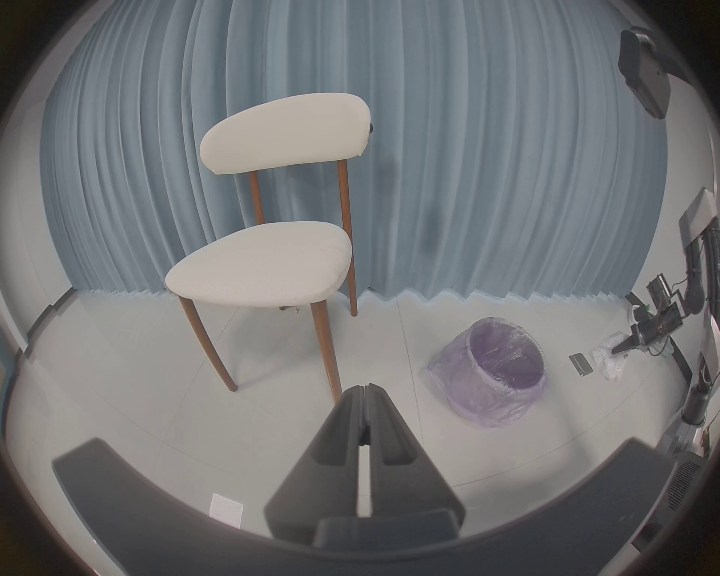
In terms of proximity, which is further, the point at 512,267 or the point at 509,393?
the point at 512,267

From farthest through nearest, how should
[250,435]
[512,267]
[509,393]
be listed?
[512,267] → [250,435] → [509,393]

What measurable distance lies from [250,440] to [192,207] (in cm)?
93.9

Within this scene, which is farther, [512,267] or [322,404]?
[512,267]

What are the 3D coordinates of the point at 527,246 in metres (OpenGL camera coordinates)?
(0.850, 0.210, -0.785)

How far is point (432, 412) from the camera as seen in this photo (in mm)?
506

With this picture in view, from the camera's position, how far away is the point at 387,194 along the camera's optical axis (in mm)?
667

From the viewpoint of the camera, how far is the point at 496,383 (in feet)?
1.09

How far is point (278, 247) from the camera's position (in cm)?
38.2

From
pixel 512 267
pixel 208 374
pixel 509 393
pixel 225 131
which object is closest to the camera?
pixel 509 393

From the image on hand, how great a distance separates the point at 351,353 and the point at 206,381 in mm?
554

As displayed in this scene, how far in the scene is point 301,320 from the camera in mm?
833

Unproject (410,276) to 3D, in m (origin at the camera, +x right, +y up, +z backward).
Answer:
(0.253, 0.059, -0.945)

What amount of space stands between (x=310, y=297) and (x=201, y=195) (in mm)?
765

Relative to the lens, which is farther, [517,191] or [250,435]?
[517,191]

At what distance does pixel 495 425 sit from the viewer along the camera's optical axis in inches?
14.69

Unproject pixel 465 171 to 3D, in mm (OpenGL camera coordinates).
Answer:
(401, 446, -616)

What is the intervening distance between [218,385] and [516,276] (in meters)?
1.45

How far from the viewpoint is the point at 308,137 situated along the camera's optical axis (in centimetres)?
40.1

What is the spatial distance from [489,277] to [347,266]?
891 millimetres

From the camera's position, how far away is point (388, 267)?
815 millimetres

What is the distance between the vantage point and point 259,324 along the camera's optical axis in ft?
2.63

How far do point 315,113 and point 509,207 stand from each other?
848mm
